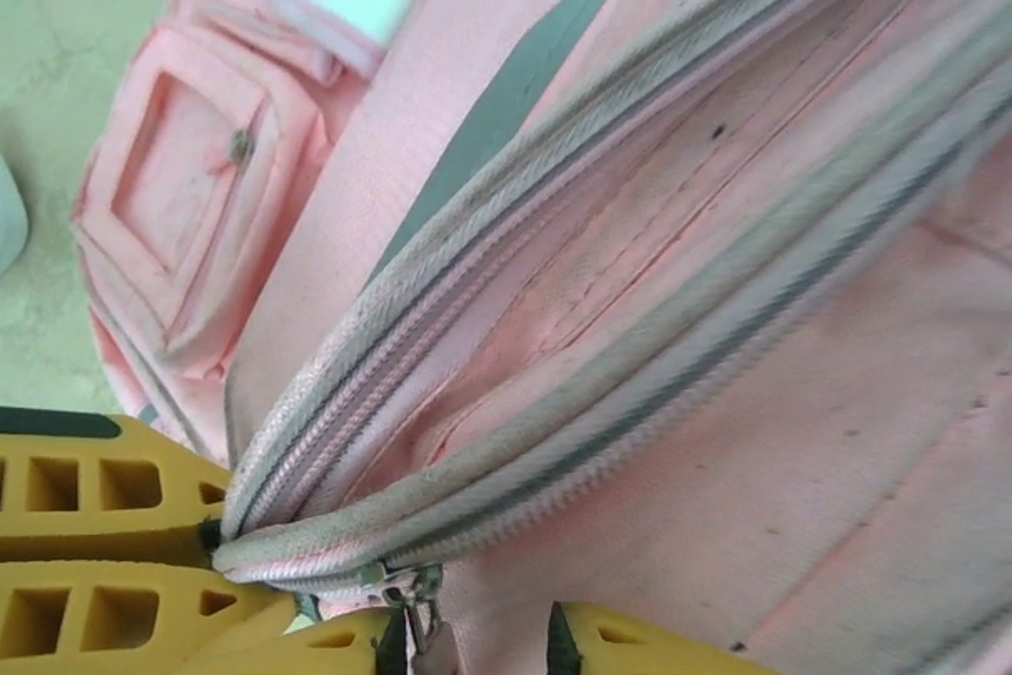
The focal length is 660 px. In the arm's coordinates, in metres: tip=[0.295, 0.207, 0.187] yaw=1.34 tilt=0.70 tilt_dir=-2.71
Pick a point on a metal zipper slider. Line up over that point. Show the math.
Metal zipper slider: at (414, 588)
Spot straight below the gripper: (608, 563)
Gap right in the picture ≈ -0.009 m
Gap up in the picture ≈ 0.006 m (measured in the arm's xy plane; from this camera angle, the point appears below the landing spot)
Picture right, in the arm's axes = (cos(yaw), sin(yaw)) = (cos(1.34), sin(1.34)) = (0.229, 0.973)
Picture up, in the arm's axes = (-sin(yaw), cos(yaw)) = (-0.973, 0.229)
Move = gap right * picture right + gap up * picture up = -0.009 * (0.229, 0.973) + 0.006 * (-0.973, 0.229) = (-0.008, -0.007) m
Target = tip + move = (0.295, 0.207) + (-0.008, -0.007) = (0.287, 0.200) m
Length of the move = sqrt((-0.008)^2 + (-0.007)^2) = 0.011 m
Lined up already (within 0.02 m)? 0.011 < 0.02, so yes
